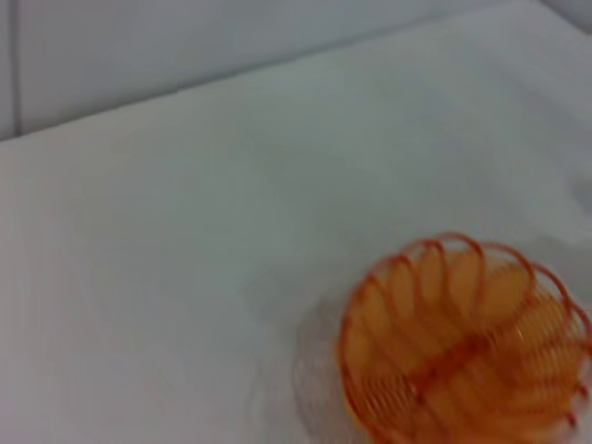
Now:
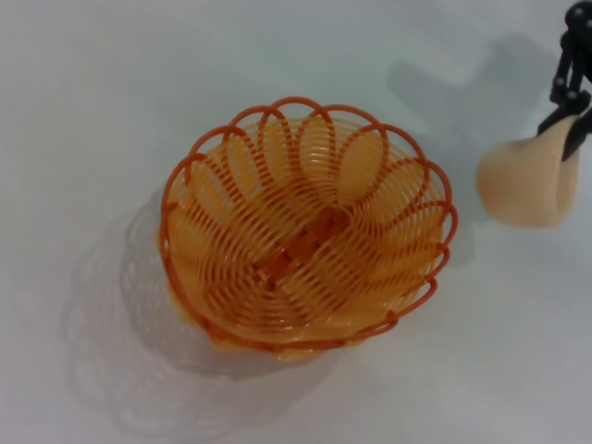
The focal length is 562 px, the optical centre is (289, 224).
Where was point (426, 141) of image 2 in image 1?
[565, 273]
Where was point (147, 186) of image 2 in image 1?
[318, 293]
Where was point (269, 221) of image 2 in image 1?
[419, 338]
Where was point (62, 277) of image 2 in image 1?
[252, 365]
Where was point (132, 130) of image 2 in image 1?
[308, 243]
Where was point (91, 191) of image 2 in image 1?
[275, 293]
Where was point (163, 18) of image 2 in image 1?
[336, 144]
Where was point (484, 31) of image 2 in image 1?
out of view
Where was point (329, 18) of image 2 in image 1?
[477, 147]
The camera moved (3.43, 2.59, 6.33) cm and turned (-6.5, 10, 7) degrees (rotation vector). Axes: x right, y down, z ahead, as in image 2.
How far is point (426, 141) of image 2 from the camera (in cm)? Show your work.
Same point in image 1: (565, 273)
Lens distortion: small
Without the rotation = (565, 273) rotated by (6.5, -10, -7) degrees = (452, 182)
Parallax in y = 182 - 141 = 41 px
Pixels from centre = 182 - 224 = -42 px
Depth = (focal length * move down - pixels from centre * move ahead) / parallax = (562 * 2.59 - (-42) * 6.33) / 41 = (1455.58 - (-265.86)) / 41 = 1721.44 / 41 = 42.0 cm
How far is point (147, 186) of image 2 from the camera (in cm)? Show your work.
Same point in image 1: (318, 293)
Lens distortion: small
Without the rotation = (318, 293) rotated by (6.5, -10, -7) degrees = (224, 231)
Parallax in x = 224 - 147 = 77 px
Pixels from centre = 224 - 289 = -65 px
Depth = (focal length * move right - pixels from centre * move ahead) / parallax = (562 * 3.43 - (-65) * 6.33) / 77 = (1927.66 - (-411.45)) / 77 = 2339.11 / 77 = 30.4 cm
